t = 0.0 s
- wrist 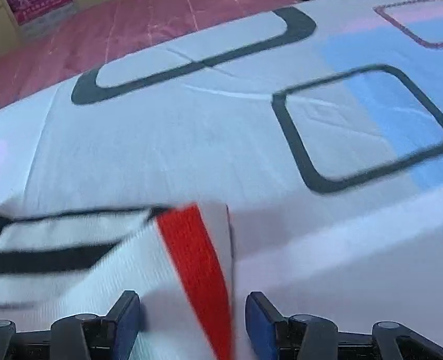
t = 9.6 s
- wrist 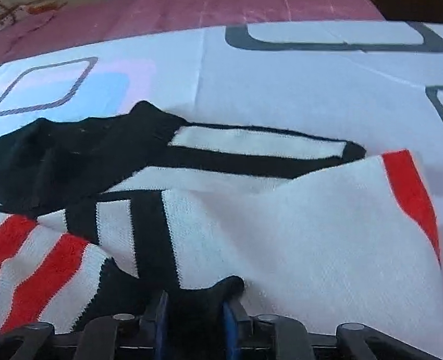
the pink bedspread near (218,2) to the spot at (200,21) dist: 23 cm.
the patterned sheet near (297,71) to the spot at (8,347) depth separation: 26 cm.
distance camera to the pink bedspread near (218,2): 130 cm.
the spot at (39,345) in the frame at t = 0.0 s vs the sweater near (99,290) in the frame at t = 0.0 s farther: The sweater near (99,290) in the frame at t = 0.0 s.
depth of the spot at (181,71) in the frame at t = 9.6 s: 35 cm.
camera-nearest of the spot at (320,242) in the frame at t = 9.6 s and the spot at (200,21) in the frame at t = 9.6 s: The spot at (320,242) in the frame at t = 9.6 s.
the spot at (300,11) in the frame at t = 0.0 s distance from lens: 39 cm.
